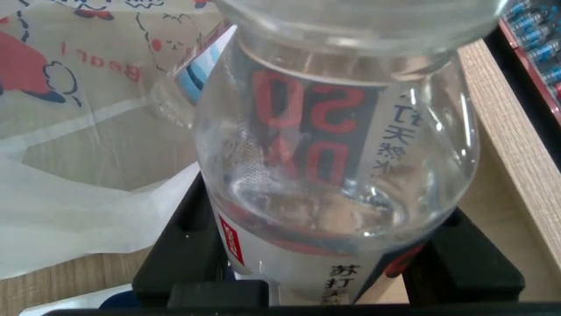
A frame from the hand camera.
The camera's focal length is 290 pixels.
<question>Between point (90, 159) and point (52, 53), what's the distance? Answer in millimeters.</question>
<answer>92</answer>
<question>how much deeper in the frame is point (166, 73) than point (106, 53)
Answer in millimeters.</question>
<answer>40</answer>
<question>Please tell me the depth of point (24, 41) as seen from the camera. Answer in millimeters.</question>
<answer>213</answer>
